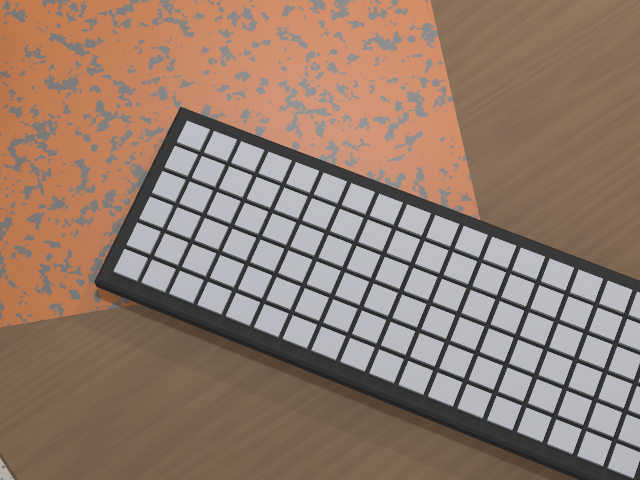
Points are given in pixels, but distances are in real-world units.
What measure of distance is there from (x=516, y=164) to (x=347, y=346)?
0.170 m

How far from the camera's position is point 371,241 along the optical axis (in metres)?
0.982

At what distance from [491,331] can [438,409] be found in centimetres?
5.9

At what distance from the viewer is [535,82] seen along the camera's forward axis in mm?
1039

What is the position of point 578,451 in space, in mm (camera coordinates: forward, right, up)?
(937, 154, -126)

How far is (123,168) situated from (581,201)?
29.6 cm

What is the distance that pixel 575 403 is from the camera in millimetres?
944

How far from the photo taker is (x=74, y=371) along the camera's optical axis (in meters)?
0.971

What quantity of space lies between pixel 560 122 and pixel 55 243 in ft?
1.102

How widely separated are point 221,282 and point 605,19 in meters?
0.317

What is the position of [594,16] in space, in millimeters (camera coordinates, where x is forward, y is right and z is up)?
(1056, 184, 150)

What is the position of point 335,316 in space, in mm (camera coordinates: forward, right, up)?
(964, 9, -47)

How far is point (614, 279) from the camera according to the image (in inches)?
38.38

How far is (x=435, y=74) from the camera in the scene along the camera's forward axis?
1041 millimetres

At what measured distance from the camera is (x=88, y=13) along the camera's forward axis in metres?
1.059

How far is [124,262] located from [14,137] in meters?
0.123

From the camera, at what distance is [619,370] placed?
951 mm

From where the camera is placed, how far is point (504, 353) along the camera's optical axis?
3.135ft
